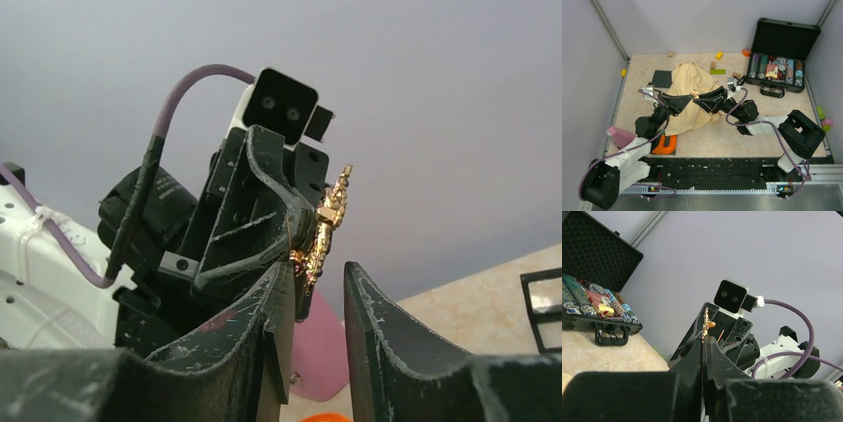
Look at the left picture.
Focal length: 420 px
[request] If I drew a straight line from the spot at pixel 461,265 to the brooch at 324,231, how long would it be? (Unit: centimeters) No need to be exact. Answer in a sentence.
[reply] It's about 66 cm.
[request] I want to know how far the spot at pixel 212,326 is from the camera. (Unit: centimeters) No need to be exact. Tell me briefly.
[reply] About 9 cm from the camera.
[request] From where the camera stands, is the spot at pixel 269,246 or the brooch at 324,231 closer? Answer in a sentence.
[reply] That would be the brooch at 324,231.
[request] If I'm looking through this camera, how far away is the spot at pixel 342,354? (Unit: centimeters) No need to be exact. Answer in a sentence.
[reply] That's 54 cm.
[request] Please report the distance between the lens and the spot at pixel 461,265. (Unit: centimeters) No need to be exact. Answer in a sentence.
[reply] It's 71 cm away.
